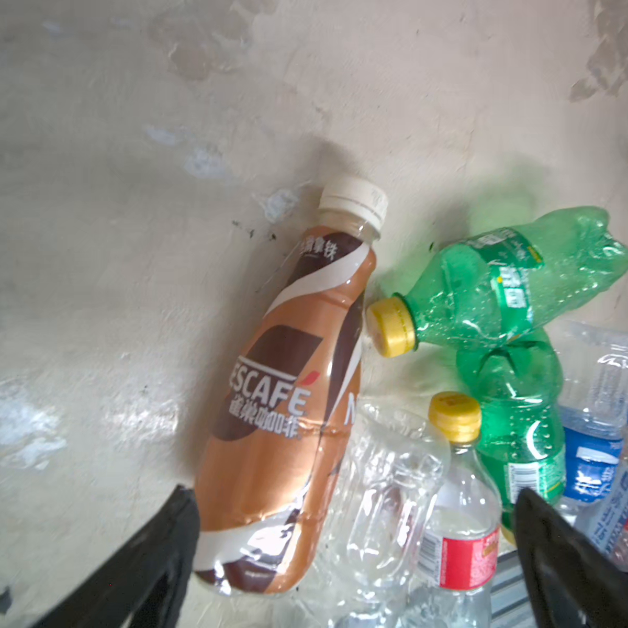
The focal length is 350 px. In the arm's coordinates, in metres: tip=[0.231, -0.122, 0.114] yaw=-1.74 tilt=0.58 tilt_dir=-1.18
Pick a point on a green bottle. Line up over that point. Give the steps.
Green bottle: at (513, 376)
Spot straight below the gripper: (293, 428)
Gap right in the picture ≈ 0.132 m
Gap up in the picture ≈ -0.006 m (as if seen from straight overhead; perspective puts the point's pixel above the landing spot)
Picture right, in the arm's axes = (cos(yaw), sin(yaw)) = (cos(-1.74), sin(-1.74)) = (-0.168, -0.986)
Picture up, in the arm's axes = (-sin(yaw), cos(yaw)) = (0.986, -0.168)
Move = gap right × picture right + gap up × picture up = 0.132 × (-0.168, -0.986) + (-0.006) × (0.986, -0.168) = (-0.028, -0.129) m
New position = tip + move = (0.231, -0.122) + (-0.028, -0.129) = (0.203, -0.251) m
Length of the move = √((-0.028)² + (-0.129)²) = 0.132 m
Lined up before the move (within 0.02 m)? 0.132 ≥ 0.02, so no
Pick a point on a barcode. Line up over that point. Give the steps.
Barcode: at (429, 557)
Spot straight below the gripper: (293, 428)
Gap right in the picture ≈ 0.081 m
Gap up in the picture ≈ -0.099 m
Picture right, in the arm's axes = (cos(yaw), sin(yaw)) = (cos(-1.74), sin(-1.74)) = (-0.168, -0.986)
Picture up, in the arm's axes = (-sin(yaw), cos(yaw)) = (0.986, -0.168)
Move = gap right × picture right + gap up × picture up = 0.081 × (-0.168, -0.986) + (-0.099) × (0.986, -0.168) = (-0.111, -0.063) m
New position = tip + move = (0.231, -0.122) + (-0.111, -0.063) = (0.120, -0.185) m
Length of the move = √((-0.111)² + (-0.063)²) = 0.128 m
Lined up before the move (within 0.02 m)? 0.128 ≥ 0.02, so no
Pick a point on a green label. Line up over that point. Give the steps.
Green label: at (509, 254)
Spot straight below the gripper: (293, 428)
Gap right in the picture ≈ 0.123 m
Gap up in the picture ≈ 0.060 m
Picture right, in the arm's axes = (cos(yaw), sin(yaw)) = (cos(-1.74), sin(-1.74)) = (-0.168, -0.986)
Picture up, in the arm's axes = (-sin(yaw), cos(yaw)) = (0.986, -0.168)
Move = gap right × picture right + gap up × picture up = 0.123 × (-0.168, -0.986) + 0.060 × (0.986, -0.168) = (0.038, -0.131) m
New position = tip + move = (0.231, -0.122) + (0.038, -0.131) = (0.269, -0.253) m
Length of the move = √(0.038² + (-0.131)²) = 0.136 m
Lined up before the move (within 0.02 m)? 0.136 ≥ 0.02, so no
